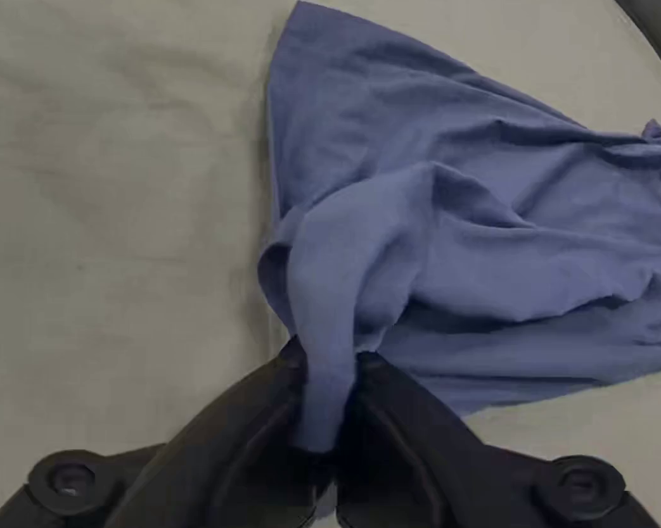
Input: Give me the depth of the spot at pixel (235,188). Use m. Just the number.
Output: 0.183
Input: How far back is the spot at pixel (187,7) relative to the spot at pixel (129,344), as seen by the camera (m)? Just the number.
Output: 0.058
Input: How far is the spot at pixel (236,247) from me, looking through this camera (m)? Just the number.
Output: 0.175
